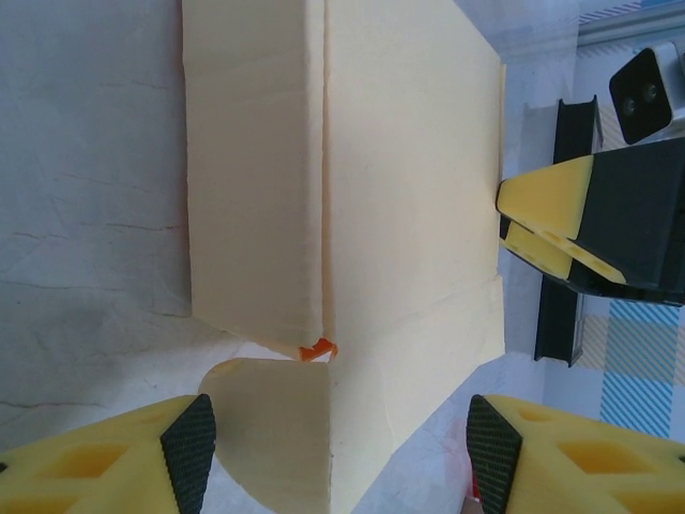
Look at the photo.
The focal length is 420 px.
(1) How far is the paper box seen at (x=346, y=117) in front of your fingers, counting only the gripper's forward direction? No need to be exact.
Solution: Roughly 3 centimetres.
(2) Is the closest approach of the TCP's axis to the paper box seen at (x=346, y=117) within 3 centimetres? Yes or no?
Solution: no
